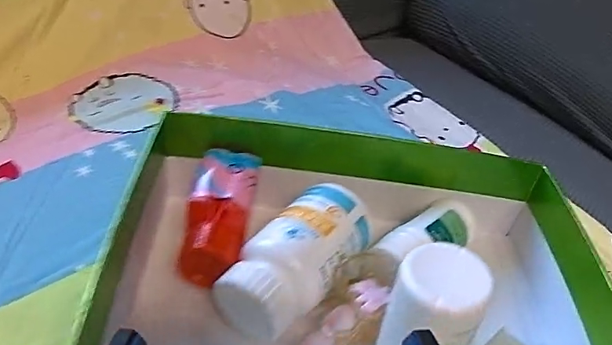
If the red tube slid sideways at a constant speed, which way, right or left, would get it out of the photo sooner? left
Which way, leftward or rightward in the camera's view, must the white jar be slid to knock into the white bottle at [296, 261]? leftward
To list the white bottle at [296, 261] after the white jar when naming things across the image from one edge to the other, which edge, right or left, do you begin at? right
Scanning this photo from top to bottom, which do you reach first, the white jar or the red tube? the red tube
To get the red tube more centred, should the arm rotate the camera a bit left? yes
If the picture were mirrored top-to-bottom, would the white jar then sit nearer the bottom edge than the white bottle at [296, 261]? no
